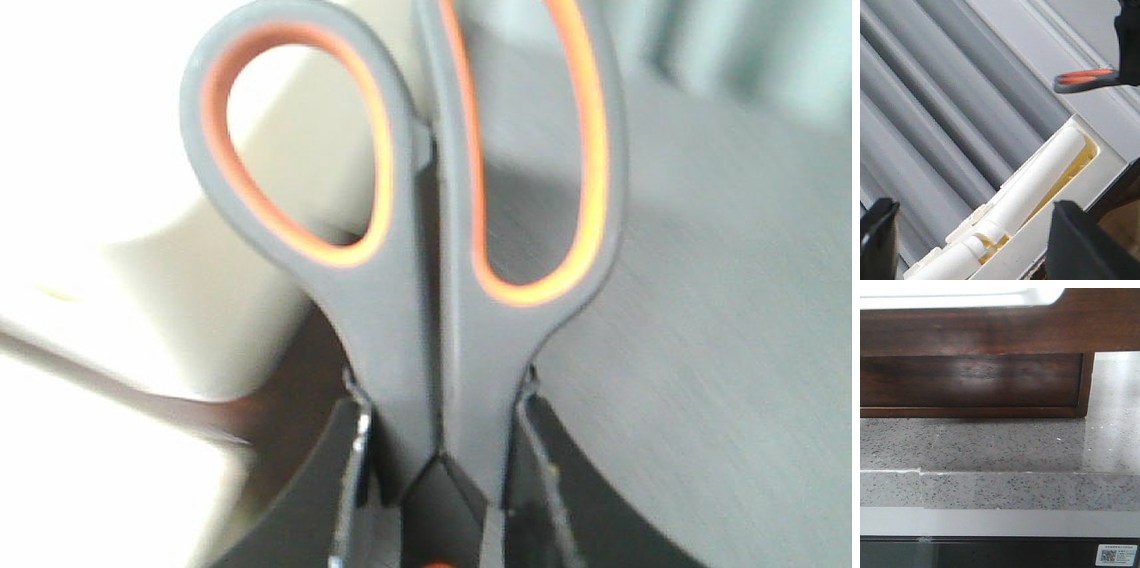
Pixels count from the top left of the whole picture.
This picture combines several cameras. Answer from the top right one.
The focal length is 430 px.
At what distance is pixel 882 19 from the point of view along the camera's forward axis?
1088 millimetres

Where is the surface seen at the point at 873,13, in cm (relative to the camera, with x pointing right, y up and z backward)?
(-31.8, 31.7, -105.8)

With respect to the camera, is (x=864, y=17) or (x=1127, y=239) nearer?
(x=1127, y=239)

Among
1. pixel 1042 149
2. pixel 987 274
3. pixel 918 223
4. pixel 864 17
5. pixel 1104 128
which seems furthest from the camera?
pixel 1104 128

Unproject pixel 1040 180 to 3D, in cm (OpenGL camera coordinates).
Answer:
(3.6, -3.6, -40.4)

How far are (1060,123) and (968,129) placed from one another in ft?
0.887

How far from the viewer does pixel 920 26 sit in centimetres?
109.7

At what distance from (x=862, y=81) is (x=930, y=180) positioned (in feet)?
0.942

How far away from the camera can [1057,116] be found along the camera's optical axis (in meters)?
1.169

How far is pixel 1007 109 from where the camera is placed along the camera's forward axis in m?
1.094

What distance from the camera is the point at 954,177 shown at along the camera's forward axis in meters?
0.979

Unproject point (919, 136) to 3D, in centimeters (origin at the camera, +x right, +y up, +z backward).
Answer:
(-18.4, 0.9, -98.4)

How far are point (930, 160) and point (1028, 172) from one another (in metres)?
0.594

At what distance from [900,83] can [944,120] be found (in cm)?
13.5

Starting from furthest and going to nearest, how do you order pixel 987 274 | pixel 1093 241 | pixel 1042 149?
pixel 1042 149 → pixel 987 274 → pixel 1093 241

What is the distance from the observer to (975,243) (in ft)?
1.205

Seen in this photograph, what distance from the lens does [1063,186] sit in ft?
1.400

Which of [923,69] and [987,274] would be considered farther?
[923,69]

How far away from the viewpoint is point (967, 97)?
1091 millimetres

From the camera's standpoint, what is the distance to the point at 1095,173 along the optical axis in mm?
420

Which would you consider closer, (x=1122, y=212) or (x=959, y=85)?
(x=1122, y=212)

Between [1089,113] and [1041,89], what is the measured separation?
14.4cm

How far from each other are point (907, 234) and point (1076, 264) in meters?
0.834
